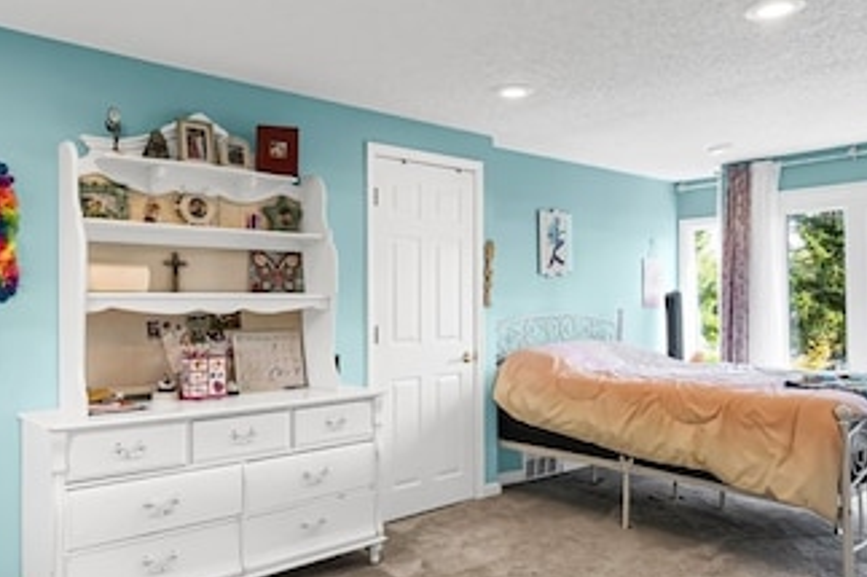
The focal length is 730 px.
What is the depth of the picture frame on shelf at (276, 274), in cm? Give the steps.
Edges: (247, 272), (304, 272)
Real size ≈ 28.4 cm
Size in pixels = 304 - 247 = 57 px
Depth = focal length · real size / size in pixels = 730 · 28.4 / 57 = 363.7 cm
